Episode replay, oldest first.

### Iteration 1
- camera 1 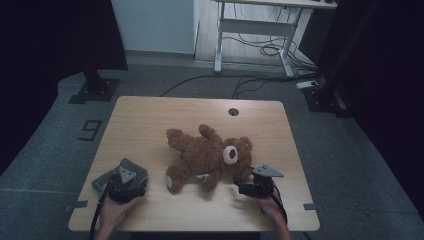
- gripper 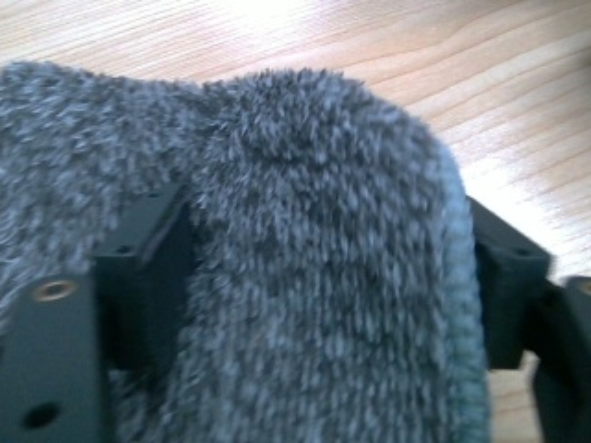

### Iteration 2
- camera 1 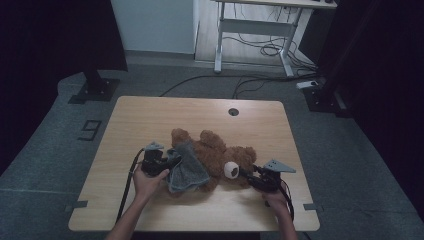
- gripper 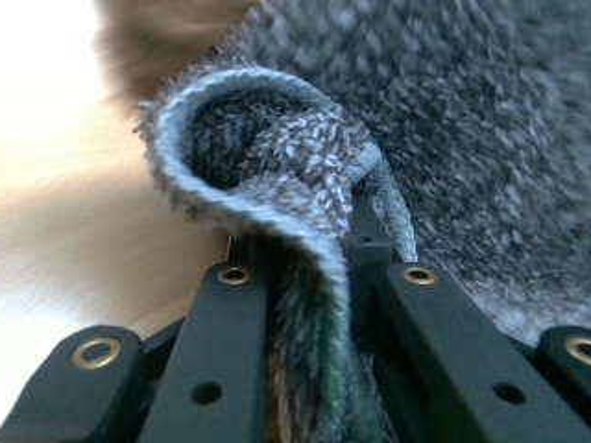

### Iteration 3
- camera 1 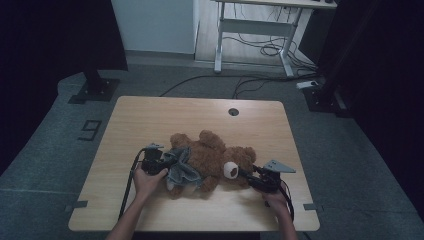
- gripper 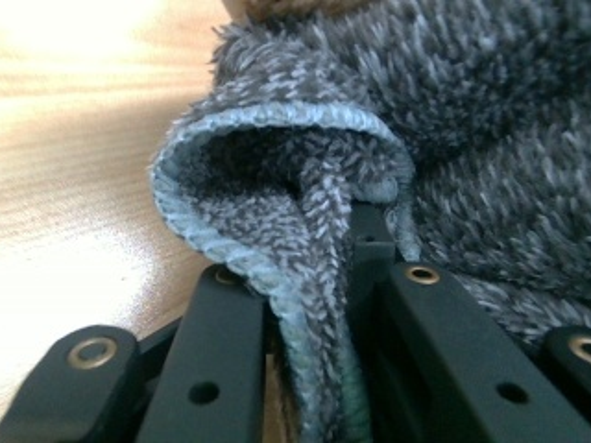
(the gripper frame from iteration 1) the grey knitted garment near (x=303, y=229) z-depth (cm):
8.9
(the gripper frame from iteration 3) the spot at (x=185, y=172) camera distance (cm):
8.8
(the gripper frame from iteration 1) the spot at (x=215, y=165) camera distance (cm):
11.1
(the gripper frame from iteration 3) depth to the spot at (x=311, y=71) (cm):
9.2
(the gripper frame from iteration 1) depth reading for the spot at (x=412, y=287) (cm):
7.4
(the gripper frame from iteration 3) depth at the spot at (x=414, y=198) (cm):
12.3
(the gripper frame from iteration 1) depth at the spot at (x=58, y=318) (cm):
6.4
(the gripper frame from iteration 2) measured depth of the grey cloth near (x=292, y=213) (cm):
8.1
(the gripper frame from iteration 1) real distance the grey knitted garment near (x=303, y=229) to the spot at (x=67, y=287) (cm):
4.8
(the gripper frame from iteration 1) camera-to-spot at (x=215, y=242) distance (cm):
9.7
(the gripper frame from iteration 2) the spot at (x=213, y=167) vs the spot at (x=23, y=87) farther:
spot at (x=23, y=87)
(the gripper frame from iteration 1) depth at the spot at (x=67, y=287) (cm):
7.1
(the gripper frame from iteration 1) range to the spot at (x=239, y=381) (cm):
7.9
